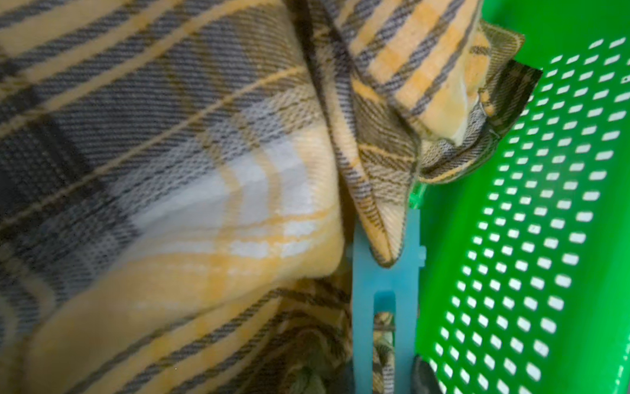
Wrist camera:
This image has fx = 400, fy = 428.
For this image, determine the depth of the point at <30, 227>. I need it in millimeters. 75 mm.
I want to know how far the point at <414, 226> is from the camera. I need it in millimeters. 83 mm.
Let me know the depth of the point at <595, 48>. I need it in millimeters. 147 mm.
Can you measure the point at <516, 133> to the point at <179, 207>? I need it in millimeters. 164 mm.
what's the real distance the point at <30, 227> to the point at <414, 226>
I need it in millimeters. 67 mm.
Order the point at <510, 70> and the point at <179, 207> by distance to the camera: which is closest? The point at <179, 207>.
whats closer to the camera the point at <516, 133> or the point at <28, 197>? The point at <28, 197>.
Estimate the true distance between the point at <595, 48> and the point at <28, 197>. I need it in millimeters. 188 mm.
